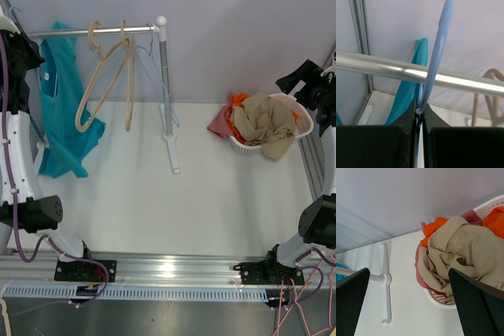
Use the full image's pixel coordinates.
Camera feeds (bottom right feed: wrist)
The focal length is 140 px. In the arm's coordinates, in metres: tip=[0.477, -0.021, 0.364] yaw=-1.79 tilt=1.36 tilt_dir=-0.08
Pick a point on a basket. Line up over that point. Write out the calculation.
Basket: pixel (503, 201)
Where the gripper would land: (473, 297)
Error right in the image ≈ 0.140 m
Error up in the image ≈ 0.241 m
Image right, in the arm's axes = (cos(yaw), sin(yaw)) = (cos(-1.79), sin(-1.79)) = (-0.217, -0.976)
Image up, in the arm's axes = (-sin(yaw), cos(yaw)) = (0.976, -0.217)
Move = error right * image right + error up * image up = 0.140 * (-0.217, -0.976) + 0.241 * (0.976, -0.217) = (0.205, -0.189) m
New position = tip + move = (0.477, -0.021) + (0.205, -0.189) = (0.682, -0.210) m
Distance to move = sqrt(0.205^2 + (-0.189)^2) = 0.279 m
Lined up before moving (within 0.02 m)? 0.279 >= 0.02, so no
